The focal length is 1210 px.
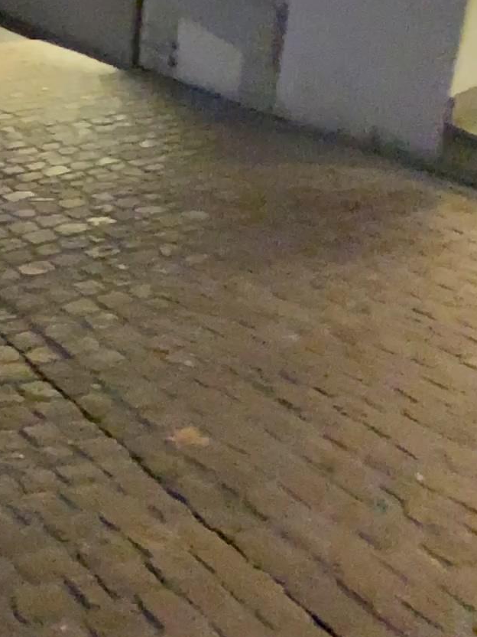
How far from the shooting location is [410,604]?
7.14 ft

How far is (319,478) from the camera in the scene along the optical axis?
2543mm

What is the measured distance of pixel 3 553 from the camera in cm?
219

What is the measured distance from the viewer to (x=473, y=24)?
4380 millimetres

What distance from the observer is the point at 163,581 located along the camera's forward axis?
217cm

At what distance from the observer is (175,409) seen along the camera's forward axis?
2.79 metres

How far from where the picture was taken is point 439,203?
4.08m

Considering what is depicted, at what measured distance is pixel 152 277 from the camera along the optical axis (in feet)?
11.5

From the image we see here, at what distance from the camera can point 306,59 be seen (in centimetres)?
474
